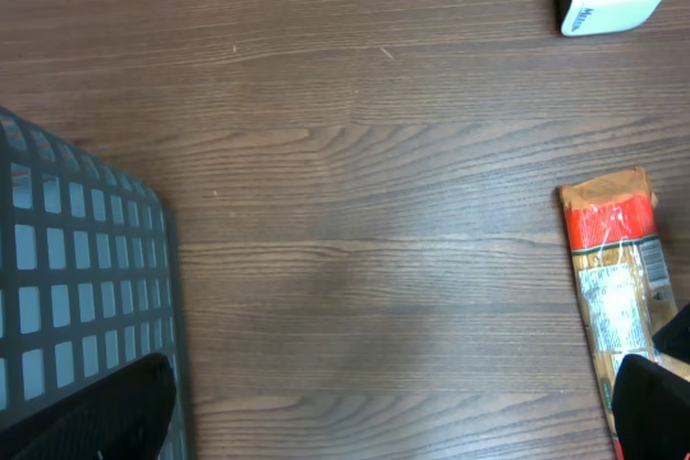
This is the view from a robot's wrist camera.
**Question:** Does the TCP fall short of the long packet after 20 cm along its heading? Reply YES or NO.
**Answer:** YES.

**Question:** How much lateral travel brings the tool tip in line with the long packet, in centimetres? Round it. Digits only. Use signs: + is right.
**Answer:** +23

